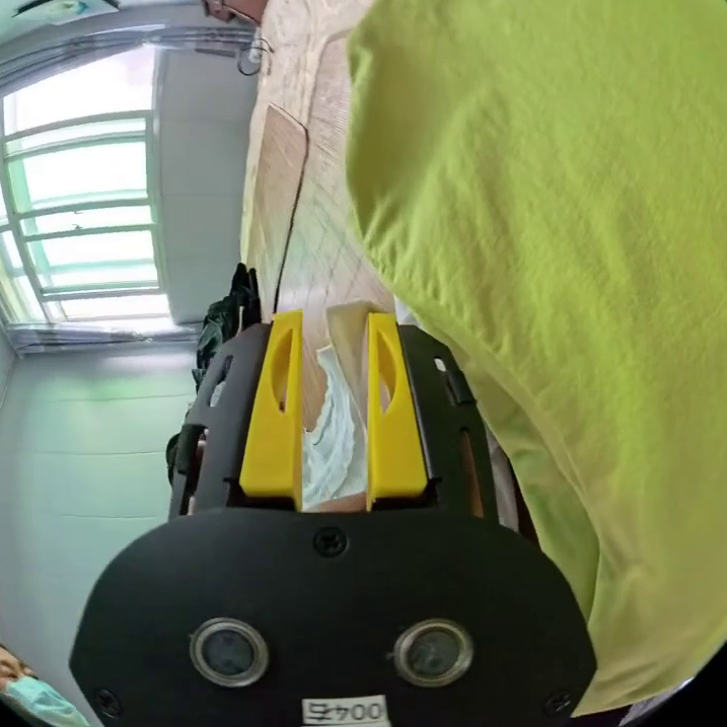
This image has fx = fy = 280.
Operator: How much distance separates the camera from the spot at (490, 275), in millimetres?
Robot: 121 millimetres
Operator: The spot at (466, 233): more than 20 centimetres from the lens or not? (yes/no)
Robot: No
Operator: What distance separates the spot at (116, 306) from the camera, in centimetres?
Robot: 211.7 centimetres
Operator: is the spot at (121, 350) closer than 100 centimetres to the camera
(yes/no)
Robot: No
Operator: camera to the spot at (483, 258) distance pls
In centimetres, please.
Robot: 12.3 centimetres
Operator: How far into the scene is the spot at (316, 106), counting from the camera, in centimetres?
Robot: 35.6 centimetres
